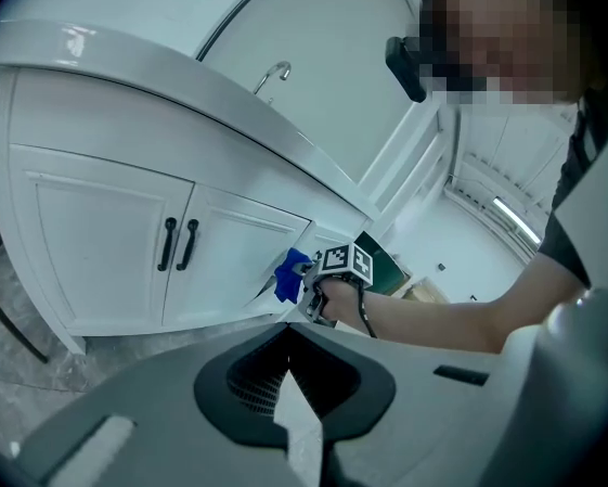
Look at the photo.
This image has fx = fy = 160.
Judging by depth only, is point (439,248) nearer to the viewer than point (434,182)? Yes or no?
Answer: No.
Judging by depth only, is point (399,225) nearer to the viewer than point (216,167)? Yes or no?
Answer: No.
Judging by depth only, is point (270,280) nearer to the viewer than point (419,181)? Yes or no?
Answer: Yes.
